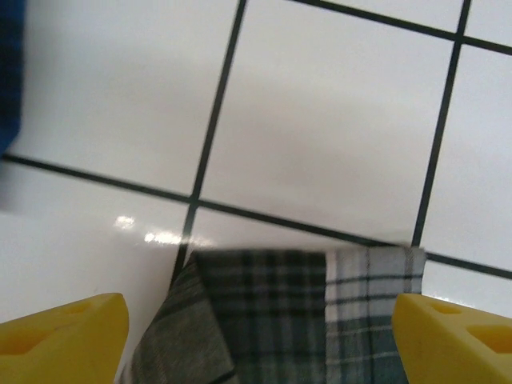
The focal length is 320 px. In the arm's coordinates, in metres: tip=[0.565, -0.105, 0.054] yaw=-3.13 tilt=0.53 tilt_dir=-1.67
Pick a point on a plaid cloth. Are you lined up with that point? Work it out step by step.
Plaid cloth: at (266, 294)
Where the gripper would land: (252, 279)
Error right in the image ≈ 0.006 m
Error up in the image ≈ -0.006 m
Image right, in the arm's axes = (cos(yaw), sin(yaw)) = (cos(-3.13), sin(-3.13)) = (-1.000, -0.012)
Image up, in the arm's axes = (-sin(yaw), cos(yaw)) = (0.012, -1.000)
Move = error right · image right + error up · image up = 0.006 · (-1.000, -0.012) + (-0.006) · (0.012, -1.000) = (-0.006, 0.006) m
New position = tip + move = (0.565, -0.105) + (-0.006, 0.006) = (0.559, -0.099) m
Distance to move = √((-0.006)² + 0.006²) = 0.008 m
Lined up (within 0.02 m)? 0.008 < 0.02, so yes
